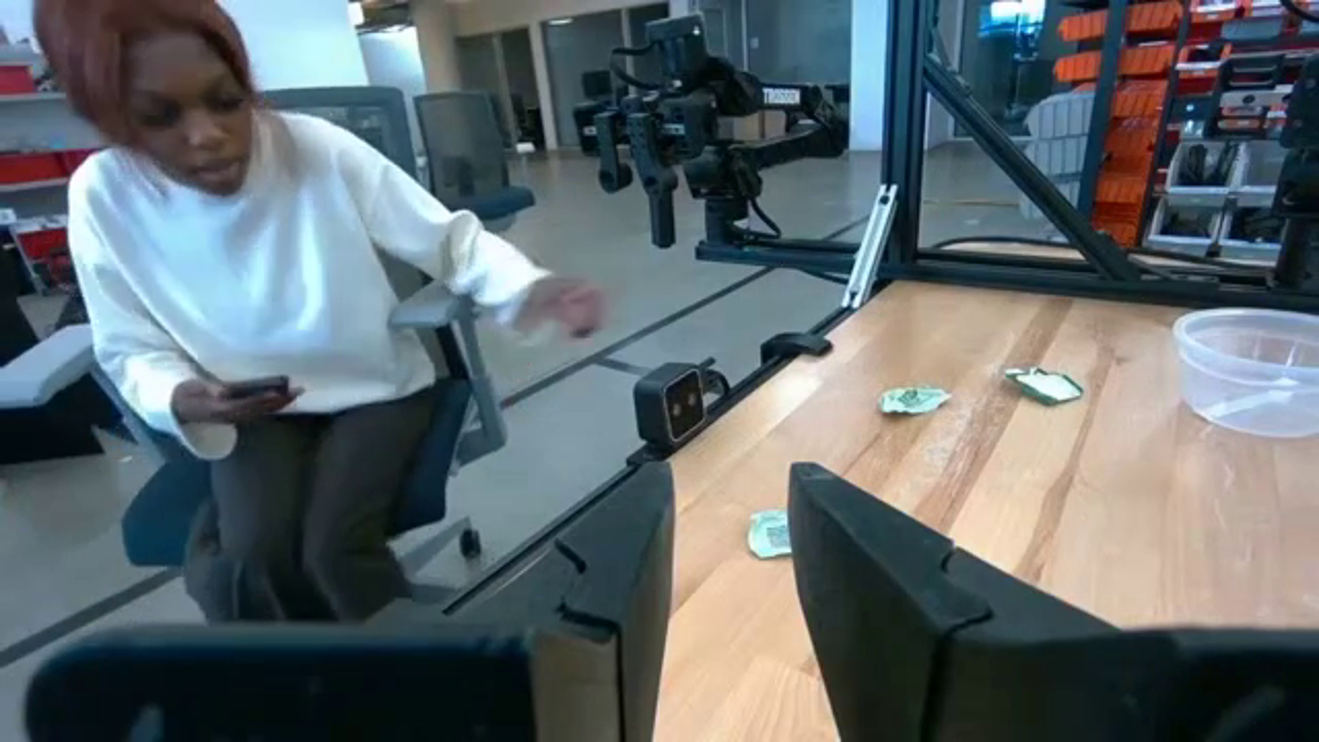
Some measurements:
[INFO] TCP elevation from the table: 176 mm
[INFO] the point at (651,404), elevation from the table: 35 mm
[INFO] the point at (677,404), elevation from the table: 29 mm
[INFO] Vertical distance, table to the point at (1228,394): 24 mm
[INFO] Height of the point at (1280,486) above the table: 0 mm
